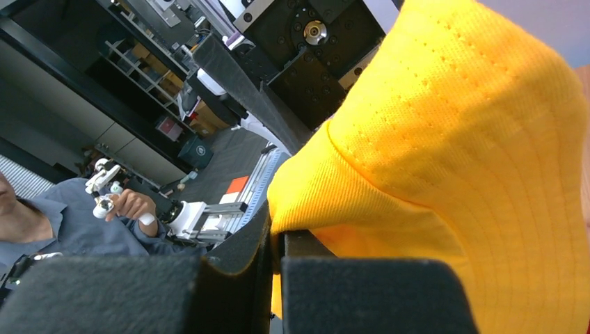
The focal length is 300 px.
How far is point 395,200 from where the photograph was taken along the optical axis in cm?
9.7

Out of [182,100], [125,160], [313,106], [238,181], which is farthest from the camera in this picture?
[125,160]

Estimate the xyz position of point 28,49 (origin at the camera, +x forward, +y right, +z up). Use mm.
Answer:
(3236, -2881, 1258)

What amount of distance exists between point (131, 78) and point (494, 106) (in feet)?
16.42

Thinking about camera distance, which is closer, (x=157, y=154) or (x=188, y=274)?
(x=188, y=274)

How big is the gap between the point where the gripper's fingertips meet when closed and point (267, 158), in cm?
98.2

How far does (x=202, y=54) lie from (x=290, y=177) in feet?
0.42

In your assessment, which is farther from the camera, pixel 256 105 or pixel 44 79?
pixel 44 79

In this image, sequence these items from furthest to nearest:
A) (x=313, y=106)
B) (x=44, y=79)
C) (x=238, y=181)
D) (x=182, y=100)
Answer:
(x=44, y=79) → (x=238, y=181) → (x=182, y=100) → (x=313, y=106)

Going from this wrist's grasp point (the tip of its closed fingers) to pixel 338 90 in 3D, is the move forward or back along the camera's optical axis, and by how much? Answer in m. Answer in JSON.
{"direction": "forward", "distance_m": 0.068}

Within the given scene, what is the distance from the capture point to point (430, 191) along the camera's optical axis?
0.10 meters

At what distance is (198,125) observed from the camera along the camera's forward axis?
4.46 meters

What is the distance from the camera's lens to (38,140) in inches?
143.08

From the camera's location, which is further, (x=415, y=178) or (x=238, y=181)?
(x=238, y=181)

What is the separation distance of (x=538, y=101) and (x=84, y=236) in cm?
109.3

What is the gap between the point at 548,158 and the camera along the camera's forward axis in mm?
93

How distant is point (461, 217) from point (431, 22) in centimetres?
6.5

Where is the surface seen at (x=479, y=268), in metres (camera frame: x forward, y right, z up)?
(0.113, 0.071, -0.039)

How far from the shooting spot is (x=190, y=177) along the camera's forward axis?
3984 millimetres

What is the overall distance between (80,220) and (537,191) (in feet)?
3.59

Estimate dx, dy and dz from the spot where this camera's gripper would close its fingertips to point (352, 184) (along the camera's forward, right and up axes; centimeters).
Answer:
(-5.5, 2.5, 1.3)

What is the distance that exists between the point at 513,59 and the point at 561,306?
0.343 ft

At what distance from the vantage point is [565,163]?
0.09 meters

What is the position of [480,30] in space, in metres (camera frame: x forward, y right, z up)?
(0.078, 0.049, 0.035)

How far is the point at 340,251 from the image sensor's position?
0.11 metres

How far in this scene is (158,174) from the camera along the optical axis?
4.18 m

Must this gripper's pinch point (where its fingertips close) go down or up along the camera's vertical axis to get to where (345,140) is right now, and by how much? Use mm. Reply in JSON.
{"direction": "up", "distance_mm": 27}
